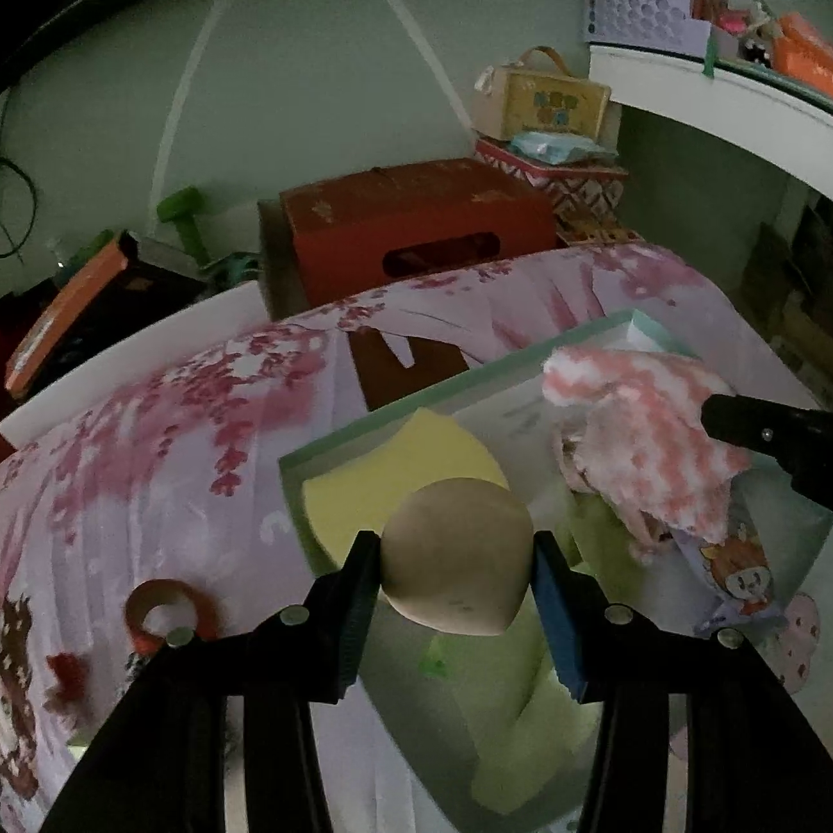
Question: How far off is the red box from whoever took this picture?
Options: 908 mm | 389 mm | 1386 mm | 594 mm
Answer: 389 mm

Question: What's the beige soft ball's width?
Options: 45 mm | 90 mm | 23 mm | 12 mm
Answer: 45 mm

Question: How far does the pink floral bedspread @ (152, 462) sit from the tape roll @ (161, 608)?
Options: 118 mm | 43 mm | 71 mm
Answer: 118 mm

Question: Estimate the camera's range to the tape roll.
Options: 89 mm | 177 mm
Answer: 177 mm

Question: distance from camera to the pink floral bedspread?
Options: 469 mm | 239 mm | 122 mm
Answer: 239 mm

